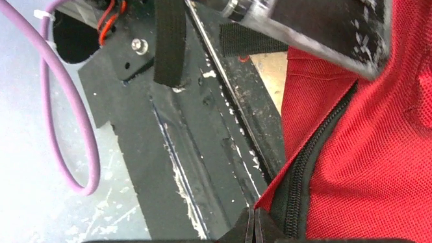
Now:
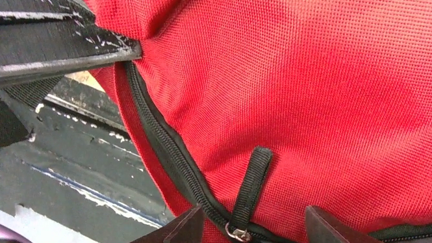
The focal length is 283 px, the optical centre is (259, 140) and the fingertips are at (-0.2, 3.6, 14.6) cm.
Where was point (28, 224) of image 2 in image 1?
[101, 144]
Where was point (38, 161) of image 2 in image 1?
[162, 109]
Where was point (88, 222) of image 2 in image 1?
[152, 194]
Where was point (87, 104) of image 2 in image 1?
[245, 102]
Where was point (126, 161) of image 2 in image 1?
[240, 184]
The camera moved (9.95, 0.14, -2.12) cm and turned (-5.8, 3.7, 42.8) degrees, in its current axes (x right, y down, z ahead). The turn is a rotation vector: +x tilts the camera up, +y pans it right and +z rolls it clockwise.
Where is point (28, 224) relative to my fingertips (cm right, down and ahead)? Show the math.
In image 1: (101, 144)
Lens distortion: small
Corrected for the turn = (101, 144) rotated by (5.8, -3.7, -42.8) degrees = (117, 233)
Disparity in x = 117 - 28 = 89 px
Pixels from centre = 117 - 259 = -142 px
Depth = (focal length × move right - pixels from centre × move ahead) / disparity = (283 × 9.95 - (-142) × (-2.12)) / 89 = (2815.85 - 301.04) / 89 = 2514.81 / 89 = 28.3 cm
Right of the camera ≈ -23.5 cm
Down from the camera ≈ 8.5 cm
From the fingertips = (right, down, depth) - fingertips = (-23.5, 8.5, 28.3) - (-0.2, 3.6, 14.6) = (-23.3, 4.9, 13.7) cm
Is that point where the fingertips would close? no
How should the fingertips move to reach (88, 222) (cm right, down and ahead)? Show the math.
In image 1: (152, 194)
Lens distortion: small
Corrected for the turn = (152, 194) rotated by (5.8, -3.7, -42.8) degrees = (191, 232)
Disparity in x = 191 - 88 = 103 px
Pixels from centre = 191 - 259 = -68 px
Depth = (focal length × move right - pixels from centre × move ahead) / disparity = (283 × 9.95 - (-68) × (-2.12)) / 103 = (2815.85 - 144.16) / 103 = 2671.69 / 103 = 25.9 cm
Right of the camera ≈ -15.8 cm
Down from the camera ≈ 7.6 cm
From the fingertips = (right, down, depth) - fingertips = (-15.8, 7.6, 25.9) - (-0.2, 3.6, 14.6) = (-15.6, 4.0, 11.3) cm
Is that point where the fingertips would close? no
